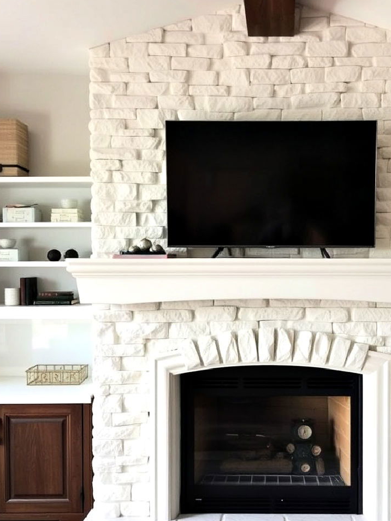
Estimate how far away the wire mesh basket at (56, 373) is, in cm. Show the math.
Edge pixels: (25, 374), (88, 374)
True size: about 35.9 cm
Size in the image = 88 - 25 = 63 px
Focal length: about 570 px
Depth = focal length * true size / size in the image = 570 * 35.9 / 63 = 324.8 cm
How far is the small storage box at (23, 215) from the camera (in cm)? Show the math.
Edge pixels: (2, 214), (40, 214)
True size: about 22.3 cm
Size in the image = 40 - 2 = 38 px
Depth = focal length * true size / size in the image = 570 * 22.3 / 38 = 334.5 cm
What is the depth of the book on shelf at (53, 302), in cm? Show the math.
Edge pixels: (34, 302), (78, 302)
True size: about 25.3 cm
Size in the image = 78 - 34 = 44 px
Depth = focal length * true size / size in the image = 570 * 25.3 / 44 = 327.8 cm
